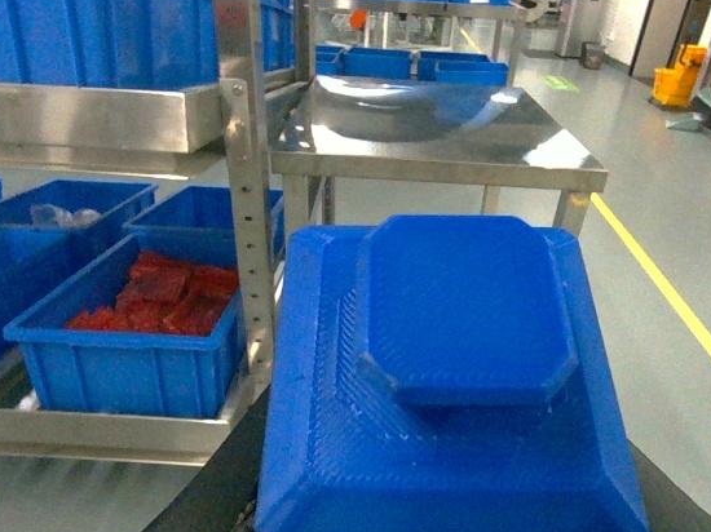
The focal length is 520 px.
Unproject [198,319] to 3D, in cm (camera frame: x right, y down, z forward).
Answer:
(-32.7, 11.3, 110.6)

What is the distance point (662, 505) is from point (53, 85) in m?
0.718

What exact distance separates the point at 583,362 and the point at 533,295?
1.2cm

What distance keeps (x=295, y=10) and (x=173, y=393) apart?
0.907 meters

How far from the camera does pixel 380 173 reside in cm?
85.8

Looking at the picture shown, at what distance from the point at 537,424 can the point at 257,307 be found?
0.886 meters

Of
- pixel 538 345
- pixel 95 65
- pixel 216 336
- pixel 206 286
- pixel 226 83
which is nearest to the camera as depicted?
pixel 538 345

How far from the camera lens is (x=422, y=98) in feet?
3.990

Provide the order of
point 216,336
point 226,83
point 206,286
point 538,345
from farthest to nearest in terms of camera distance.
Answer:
point 206,286
point 216,336
point 226,83
point 538,345

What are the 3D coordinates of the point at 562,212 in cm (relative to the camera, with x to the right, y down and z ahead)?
(36.0, -9.3, 89.2)

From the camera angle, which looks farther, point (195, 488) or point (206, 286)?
point (206, 286)

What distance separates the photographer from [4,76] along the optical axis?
61.7 centimetres

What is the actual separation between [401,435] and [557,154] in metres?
0.934

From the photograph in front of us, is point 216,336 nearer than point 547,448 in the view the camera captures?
No

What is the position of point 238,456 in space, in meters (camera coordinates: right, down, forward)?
(-0.015, 0.025, 0.069)

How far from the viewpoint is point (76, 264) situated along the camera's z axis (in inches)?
52.54

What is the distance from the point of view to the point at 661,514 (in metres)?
0.063

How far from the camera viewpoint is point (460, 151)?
897 millimetres

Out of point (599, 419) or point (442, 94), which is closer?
point (599, 419)

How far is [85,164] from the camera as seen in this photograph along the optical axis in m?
0.648

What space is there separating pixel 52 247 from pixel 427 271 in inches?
53.81

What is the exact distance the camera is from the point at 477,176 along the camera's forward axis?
85.4 centimetres

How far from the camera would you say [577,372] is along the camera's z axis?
6.5 centimetres
